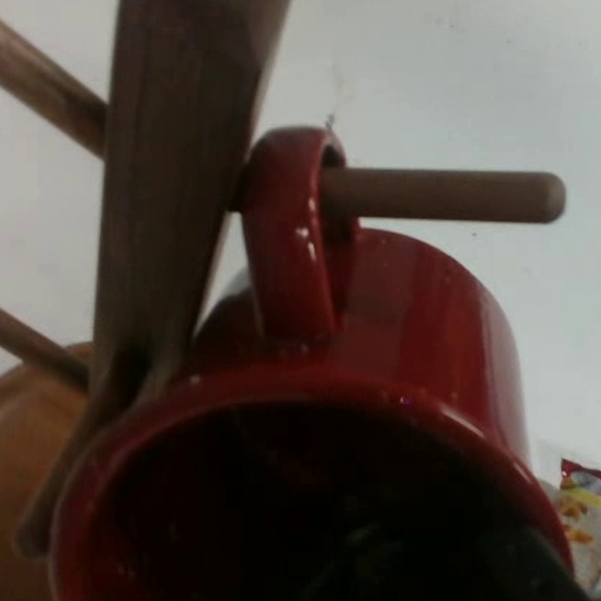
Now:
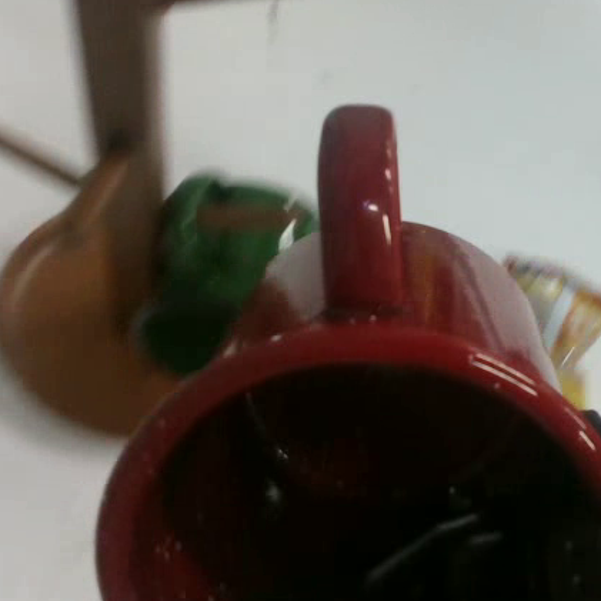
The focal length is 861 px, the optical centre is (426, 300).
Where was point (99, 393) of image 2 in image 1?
[46, 593]
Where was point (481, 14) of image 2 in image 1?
[556, 155]
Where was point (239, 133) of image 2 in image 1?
hidden
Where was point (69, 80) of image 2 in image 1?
[76, 180]
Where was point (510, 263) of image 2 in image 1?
[567, 469]
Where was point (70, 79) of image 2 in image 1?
[78, 178]
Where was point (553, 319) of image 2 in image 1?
out of view
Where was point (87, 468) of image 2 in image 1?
out of view
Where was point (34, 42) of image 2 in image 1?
[43, 129]
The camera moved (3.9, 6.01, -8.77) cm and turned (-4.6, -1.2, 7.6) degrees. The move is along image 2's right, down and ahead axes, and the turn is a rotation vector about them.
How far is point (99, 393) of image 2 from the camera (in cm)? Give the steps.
Same point in image 1: (46, 593)
Lens distortion: small
Corrected for the turn = (46, 593) rotated by (4.6, 1.2, -7.6) degrees = (113, 560)
Disparity in y = 560 - 393 = 167 px
Pixels from centre = 560 - 300 = 260 px
Depth = (focal length * move down - pixels from centre * move ahead) / disparity = (861 * 6.01 - 260 * (-8.77)) / 167 = (5174.61 - (-2280.2)) / 167 = 7454.81 / 167 = 44.6 cm
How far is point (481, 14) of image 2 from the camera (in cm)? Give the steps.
Same point in image 1: (556, 155)
Lens distortion: small
Corrected for the turn = (556, 155) rotated by (4.6, 1.2, -7.6) degrees = (552, 65)
Disparity in x = 552 - 481 = 71 px
Pixels from centre = 552 - 426 = 126 px
Depth = (focal length * move right - pixels from centre * move ahead) / disparity = (861 * 3.9 - 126 * (-8.77)) / 71 = (3357.9 - (-1105.02)) / 71 = 4462.92 / 71 = 62.9 cm
